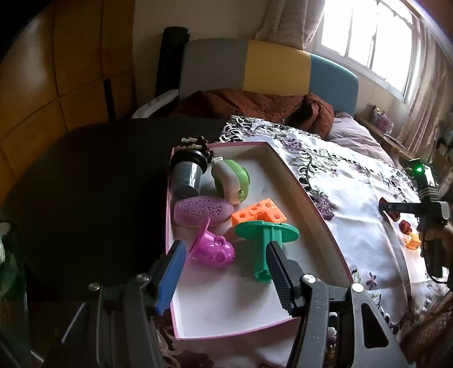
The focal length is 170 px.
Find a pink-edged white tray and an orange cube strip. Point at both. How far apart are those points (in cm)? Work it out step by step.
Pink-edged white tray: pixel (214, 302), depth ≈ 15.1 cm
Orange cube strip: pixel (241, 216), depth ≈ 20.7 cm
Gap in the image plane ≈ 8.6 cm
Depth gap = 20.7 − 15.1 = 5.6 cm
Total distance = √(gap in the image plane² + depth gap²) = √(8.6² + 5.6²) = 10.3 cm
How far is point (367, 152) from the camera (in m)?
0.528
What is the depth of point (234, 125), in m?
0.430
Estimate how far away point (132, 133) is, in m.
0.399
